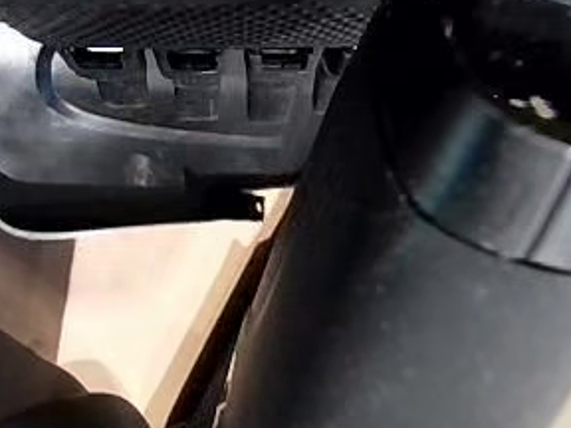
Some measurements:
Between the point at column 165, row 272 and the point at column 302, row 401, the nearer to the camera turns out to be the point at column 302, row 401.
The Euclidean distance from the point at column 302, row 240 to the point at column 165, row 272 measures 29.1 centimeters.
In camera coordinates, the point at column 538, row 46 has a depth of 6.3 centimeters.
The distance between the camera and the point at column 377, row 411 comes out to 7.7 centimeters.
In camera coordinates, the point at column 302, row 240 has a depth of 7.6 centimeters.
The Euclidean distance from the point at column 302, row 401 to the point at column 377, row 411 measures 1.0 centimeters.
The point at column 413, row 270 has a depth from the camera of 6.7 centimeters.
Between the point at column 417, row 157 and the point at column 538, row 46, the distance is 1.7 centimeters.
